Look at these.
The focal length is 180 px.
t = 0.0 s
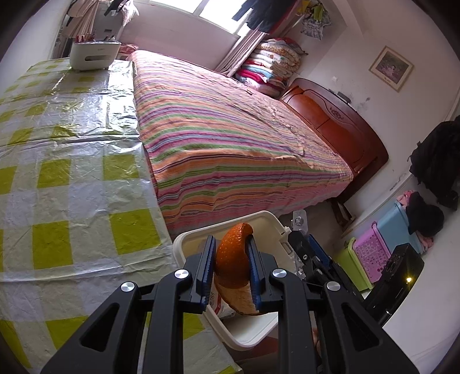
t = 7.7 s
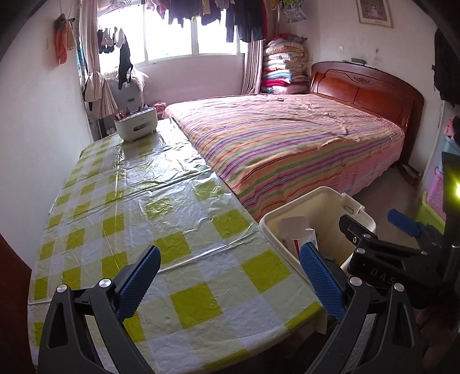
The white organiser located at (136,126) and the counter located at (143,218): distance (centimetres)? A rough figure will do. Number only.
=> 57
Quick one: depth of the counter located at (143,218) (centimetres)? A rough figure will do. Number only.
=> 34
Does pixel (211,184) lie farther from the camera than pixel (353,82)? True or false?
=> false
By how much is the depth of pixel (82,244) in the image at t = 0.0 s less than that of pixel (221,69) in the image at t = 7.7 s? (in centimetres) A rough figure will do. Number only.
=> 241
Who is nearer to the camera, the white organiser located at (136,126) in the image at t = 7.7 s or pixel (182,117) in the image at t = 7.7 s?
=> white organiser located at (136,126) in the image at t = 7.7 s
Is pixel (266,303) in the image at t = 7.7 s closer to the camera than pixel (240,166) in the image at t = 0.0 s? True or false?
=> true
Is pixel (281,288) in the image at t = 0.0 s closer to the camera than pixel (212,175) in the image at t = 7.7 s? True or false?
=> true
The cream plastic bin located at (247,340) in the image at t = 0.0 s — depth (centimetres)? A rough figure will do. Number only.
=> 15
